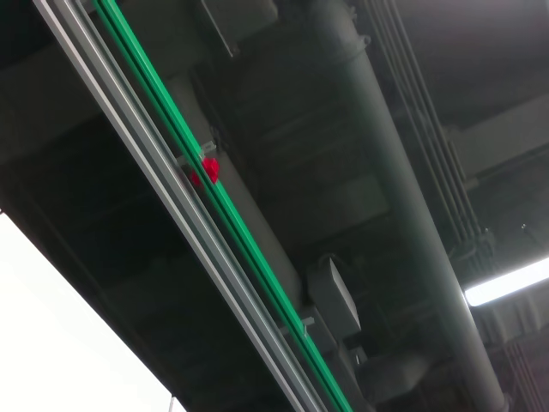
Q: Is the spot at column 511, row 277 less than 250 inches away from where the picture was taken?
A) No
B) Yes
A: B)
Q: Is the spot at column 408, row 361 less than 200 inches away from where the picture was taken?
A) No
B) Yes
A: B)
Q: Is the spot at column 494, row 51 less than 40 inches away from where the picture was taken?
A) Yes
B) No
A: B)
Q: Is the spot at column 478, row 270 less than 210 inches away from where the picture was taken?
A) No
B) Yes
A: B)
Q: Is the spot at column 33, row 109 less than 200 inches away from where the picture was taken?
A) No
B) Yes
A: B)
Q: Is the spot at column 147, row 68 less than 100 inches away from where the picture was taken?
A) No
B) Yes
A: B)
